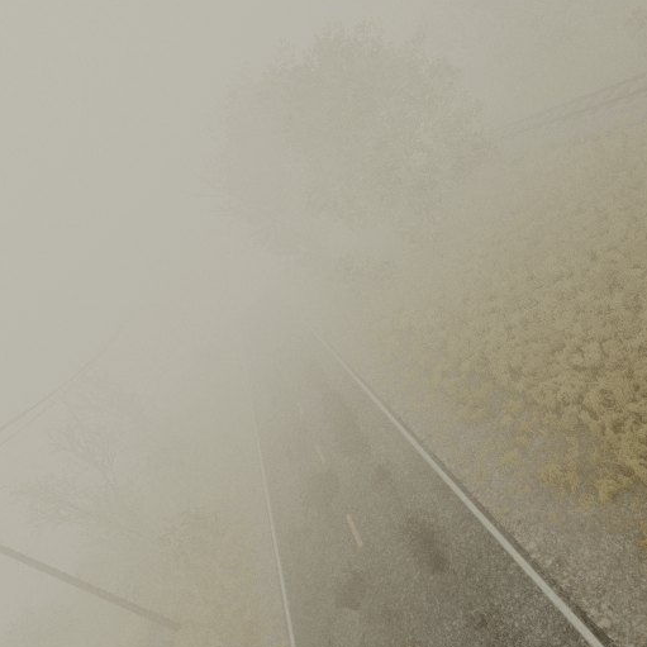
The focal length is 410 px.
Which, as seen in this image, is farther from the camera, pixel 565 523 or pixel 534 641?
pixel 565 523

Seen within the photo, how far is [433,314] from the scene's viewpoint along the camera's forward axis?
67.3 feet

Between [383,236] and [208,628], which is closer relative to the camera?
[208,628]

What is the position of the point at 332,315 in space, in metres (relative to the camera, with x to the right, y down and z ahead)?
(0.68, -0.64, 31.31)

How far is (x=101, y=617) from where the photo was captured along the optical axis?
970 inches

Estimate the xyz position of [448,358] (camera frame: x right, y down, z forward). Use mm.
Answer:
(5322, 1477, 17289)

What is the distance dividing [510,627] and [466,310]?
12.2 m

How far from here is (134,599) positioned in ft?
74.7

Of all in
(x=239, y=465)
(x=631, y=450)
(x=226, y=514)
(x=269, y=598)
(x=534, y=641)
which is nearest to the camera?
(x=534, y=641)

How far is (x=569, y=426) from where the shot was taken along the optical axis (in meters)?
11.6

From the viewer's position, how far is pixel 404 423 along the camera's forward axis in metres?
16.8

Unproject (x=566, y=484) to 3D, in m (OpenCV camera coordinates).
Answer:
(6.29, 4.14, 10.66)

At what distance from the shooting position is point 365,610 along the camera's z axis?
39.9 ft

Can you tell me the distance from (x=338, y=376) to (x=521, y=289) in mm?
10969

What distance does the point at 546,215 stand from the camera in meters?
18.8

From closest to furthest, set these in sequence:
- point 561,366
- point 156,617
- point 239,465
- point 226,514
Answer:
point 561,366
point 156,617
point 226,514
point 239,465

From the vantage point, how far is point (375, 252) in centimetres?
3337

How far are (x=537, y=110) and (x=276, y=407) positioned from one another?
27.6 m

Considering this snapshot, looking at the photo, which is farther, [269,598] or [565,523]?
[269,598]

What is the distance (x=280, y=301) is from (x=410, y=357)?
28.8 m

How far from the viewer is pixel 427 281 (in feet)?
77.3

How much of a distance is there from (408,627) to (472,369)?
866cm
